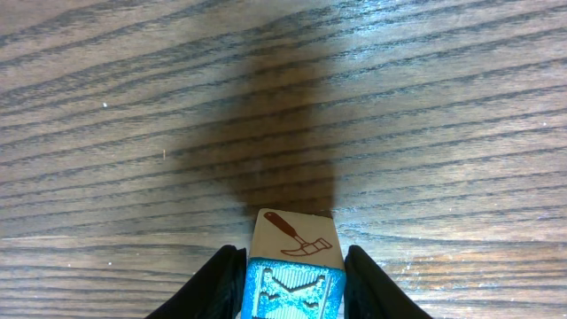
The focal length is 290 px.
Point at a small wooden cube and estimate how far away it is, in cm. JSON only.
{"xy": [296, 278], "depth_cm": 8.2}
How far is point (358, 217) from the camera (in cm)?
11.4
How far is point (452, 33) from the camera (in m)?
0.091
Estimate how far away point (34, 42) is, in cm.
9.8
